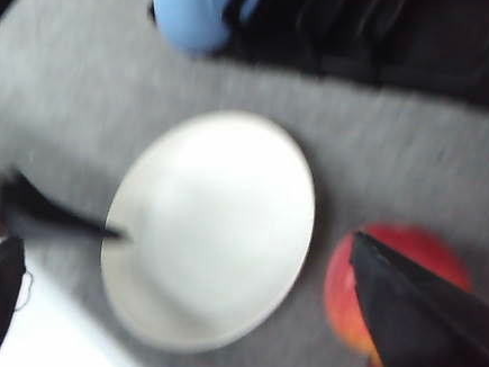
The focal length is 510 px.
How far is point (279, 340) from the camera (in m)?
0.360
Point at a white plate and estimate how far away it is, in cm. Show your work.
Position in the image: (213, 206)
Edge pixels: (187, 351), (230, 111)
Apparent size = sqrt((230 - 187)^2 + (351 - 111)^2) = 244 px
Physical size ≈ 20.0 cm
Depth = focal length * physical size / apparent size = 510 * 20.0 / 244 = 41.8 cm
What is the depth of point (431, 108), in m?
0.381
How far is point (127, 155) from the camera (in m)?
0.539
